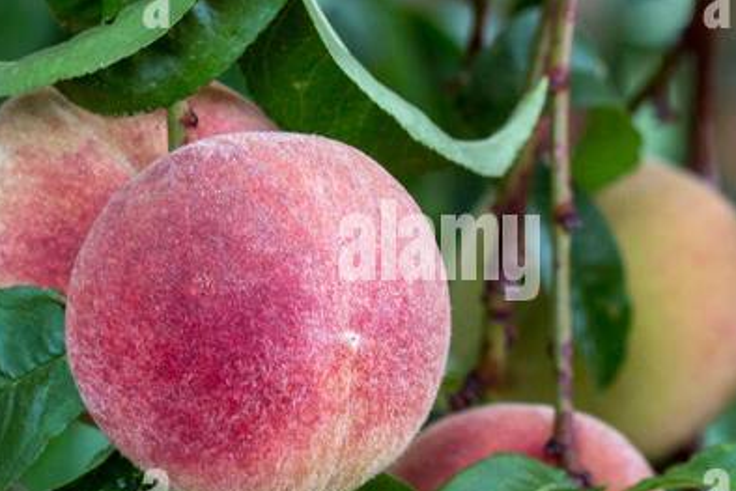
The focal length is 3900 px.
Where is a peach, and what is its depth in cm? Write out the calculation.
Position in the image: (260, 320)
Edges: (169, 478), (357, 150)
Size in pixels = √((357 − 169)² + (478 − 150)²) = 378 px
Actual size ≈ 6.9 cm
Depth = focal length × actual size ÷ size in pixels = 3900 × 6.9 ÷ 378 = 71.2 cm
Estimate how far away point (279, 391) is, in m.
0.70
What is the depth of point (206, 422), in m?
0.70
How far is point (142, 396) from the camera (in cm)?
70.2
